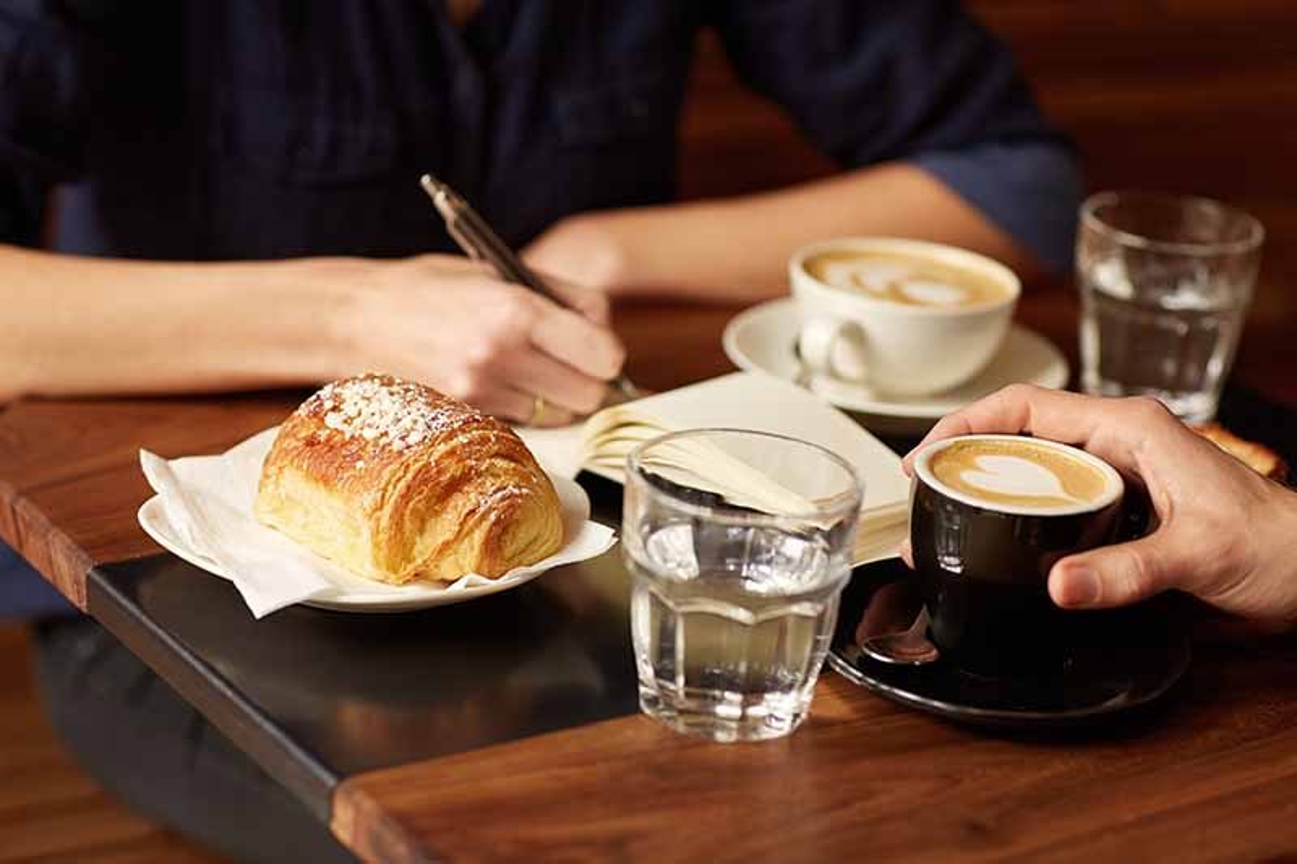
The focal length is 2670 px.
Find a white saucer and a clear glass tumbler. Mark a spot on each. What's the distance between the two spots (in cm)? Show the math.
White saucer: pixel (368, 589), depth: about 99.0 cm
Clear glass tumbler: pixel (735, 576), depth: about 94.6 cm
Difference across the image: about 13.5 cm
Depth difference = 99.0 - 94.6 = 4.4 cm
Straight-line distance = sqrt(difference across the image^2 + depth difference^2) = sqrt(13.5^2 + 4.4^2) = 14.2 cm
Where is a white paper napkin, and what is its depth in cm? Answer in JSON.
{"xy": [282, 560], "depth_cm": 100.4}
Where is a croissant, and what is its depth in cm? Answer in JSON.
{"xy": [406, 485], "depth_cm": 99.7}
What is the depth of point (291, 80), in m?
1.452
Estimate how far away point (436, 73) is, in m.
1.506
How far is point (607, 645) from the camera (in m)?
1.002
